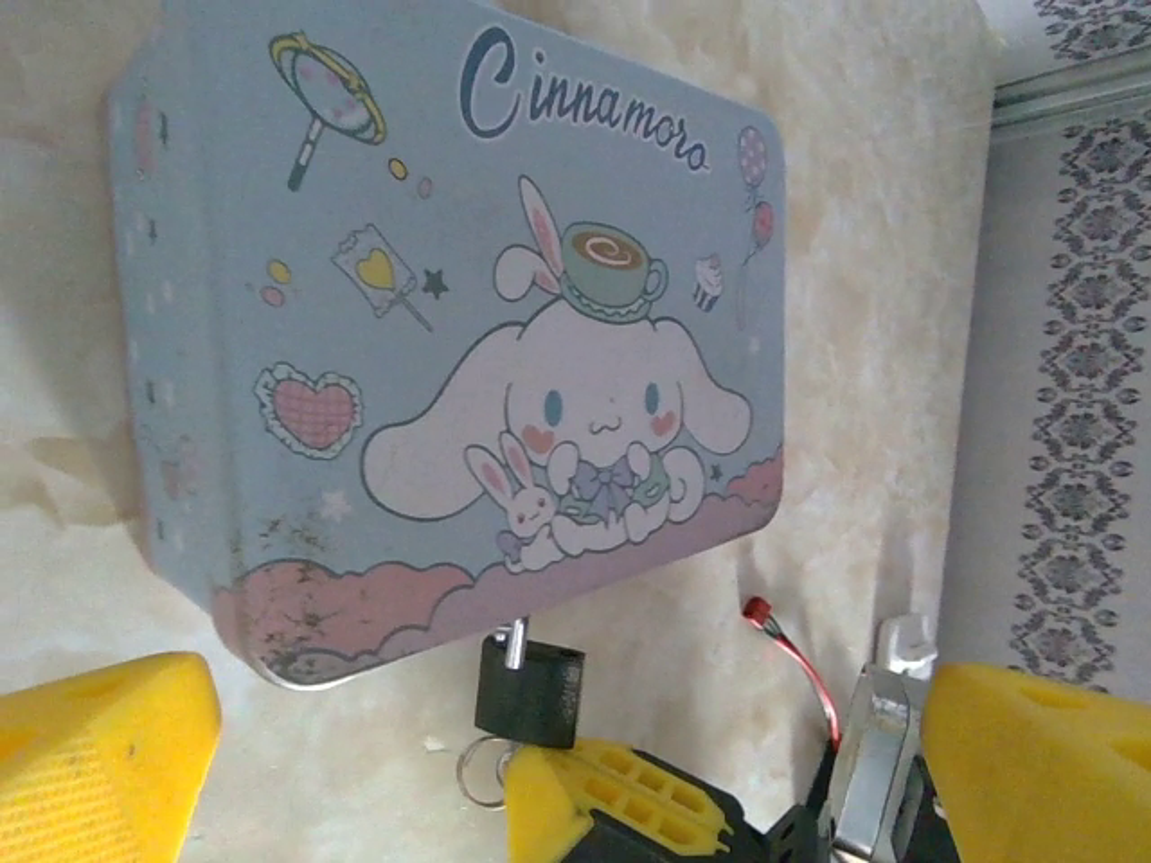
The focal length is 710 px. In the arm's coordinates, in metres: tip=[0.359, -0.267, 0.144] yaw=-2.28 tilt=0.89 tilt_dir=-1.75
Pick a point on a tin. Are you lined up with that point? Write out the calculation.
Tin: pixel (448, 322)
Going straight down, the gripper lands at: (357, 611)
Gap right in the image ≈ 0.020 m
Gap up in the image ≈ 0.055 m
Image right, in the arm's axes = (cos(yaw), sin(yaw)) = (cos(-2.28), sin(-2.28)) = (-0.651, -0.759)
Image up, in the arm's axes = (-sin(yaw), cos(yaw)) = (0.759, -0.651)
Move = gap right × image right + gap up × image up = 0.020 × (-0.651, -0.759) + 0.055 × (0.759, -0.651) = (0.029, -0.051) m
New position = tip + move = (0.359, -0.267) + (0.029, -0.051) = (0.388, -0.318) m
Length of the move = √(0.029² + (-0.051)²) = 0.059 m
Lined up (within 0.02 m)? 0.059 ≥ 0.02, so no
